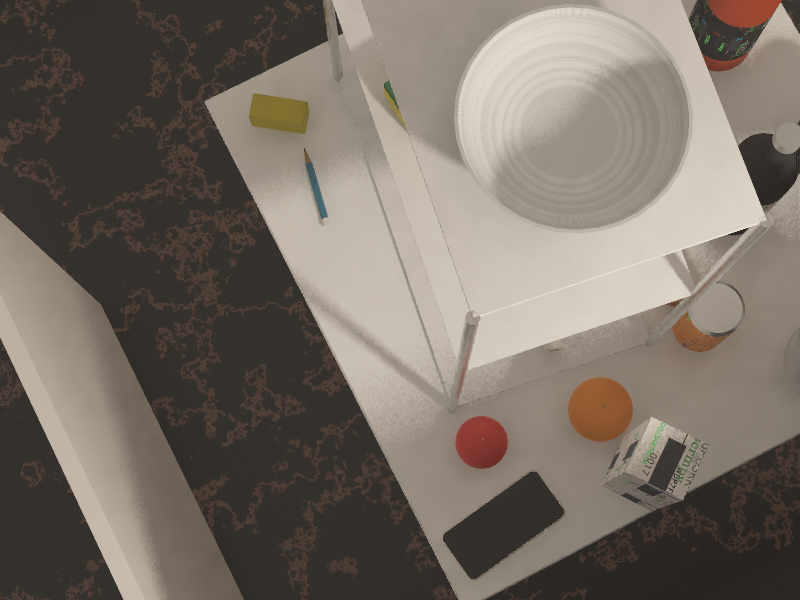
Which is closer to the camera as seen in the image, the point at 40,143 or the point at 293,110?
the point at 293,110

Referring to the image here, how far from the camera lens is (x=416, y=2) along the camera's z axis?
1312 mm

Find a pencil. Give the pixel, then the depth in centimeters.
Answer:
(316, 190), 192.8 centimeters

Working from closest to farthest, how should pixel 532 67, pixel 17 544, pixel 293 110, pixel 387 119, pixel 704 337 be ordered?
pixel 532 67
pixel 387 119
pixel 704 337
pixel 293 110
pixel 17 544

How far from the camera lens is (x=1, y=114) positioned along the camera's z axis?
2.720 m

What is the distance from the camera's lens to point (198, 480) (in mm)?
2598

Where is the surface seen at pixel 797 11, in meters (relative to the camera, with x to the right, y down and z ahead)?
(0.707, -0.513, 2.745)

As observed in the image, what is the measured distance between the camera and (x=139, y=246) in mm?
2674

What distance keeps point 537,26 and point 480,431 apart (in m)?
0.668

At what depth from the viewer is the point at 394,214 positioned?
6.313 ft

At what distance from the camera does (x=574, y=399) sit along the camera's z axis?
6.013 feet

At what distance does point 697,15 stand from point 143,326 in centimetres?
118.1

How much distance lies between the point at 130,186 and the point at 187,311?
24.6 centimetres

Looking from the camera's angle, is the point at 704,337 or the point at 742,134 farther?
the point at 742,134

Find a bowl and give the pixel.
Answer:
[573,118]

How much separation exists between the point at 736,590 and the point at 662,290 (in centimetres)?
86.4

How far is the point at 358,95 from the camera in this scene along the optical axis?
6.408 ft

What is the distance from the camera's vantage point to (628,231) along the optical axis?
1274 mm

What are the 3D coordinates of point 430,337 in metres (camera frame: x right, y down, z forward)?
(0.037, 0.046, 1.895)
